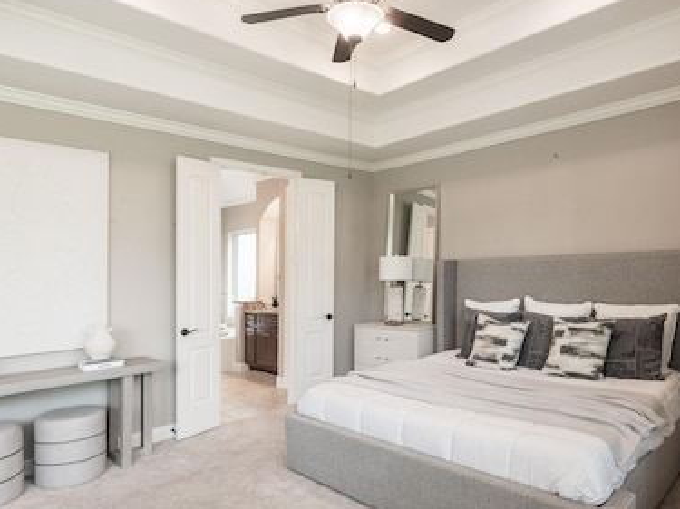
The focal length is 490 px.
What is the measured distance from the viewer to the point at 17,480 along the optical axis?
115 inches

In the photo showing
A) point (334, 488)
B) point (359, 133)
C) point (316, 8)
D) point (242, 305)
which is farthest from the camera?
point (242, 305)

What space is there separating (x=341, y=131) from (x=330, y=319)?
6.43 feet

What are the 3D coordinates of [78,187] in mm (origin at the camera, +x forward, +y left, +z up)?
(3590, 1914, 488)

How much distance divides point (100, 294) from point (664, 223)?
4254 mm

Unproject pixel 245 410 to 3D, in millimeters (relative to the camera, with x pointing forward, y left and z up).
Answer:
(4790, 930, -1548)

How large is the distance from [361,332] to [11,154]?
3374 millimetres

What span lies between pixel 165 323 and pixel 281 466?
5.09ft

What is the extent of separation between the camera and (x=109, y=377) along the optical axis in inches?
131

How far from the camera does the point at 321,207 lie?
519cm

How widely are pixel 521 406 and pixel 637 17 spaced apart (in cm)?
250

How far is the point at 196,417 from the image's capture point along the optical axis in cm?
407

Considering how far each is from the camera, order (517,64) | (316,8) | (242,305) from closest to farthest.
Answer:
(316,8), (517,64), (242,305)

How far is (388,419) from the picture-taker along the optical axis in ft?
8.81

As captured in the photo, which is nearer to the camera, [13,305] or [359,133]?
[13,305]

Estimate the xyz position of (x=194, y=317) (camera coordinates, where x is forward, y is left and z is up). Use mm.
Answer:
(4117, 1227, -542)

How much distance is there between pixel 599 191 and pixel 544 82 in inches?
39.1

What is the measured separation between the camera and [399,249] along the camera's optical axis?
5.40 m

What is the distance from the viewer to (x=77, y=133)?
365 centimetres

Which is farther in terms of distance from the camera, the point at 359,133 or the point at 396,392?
the point at 359,133

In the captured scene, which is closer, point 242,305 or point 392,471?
point 392,471

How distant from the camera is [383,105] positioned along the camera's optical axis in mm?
4613

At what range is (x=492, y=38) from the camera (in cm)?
348
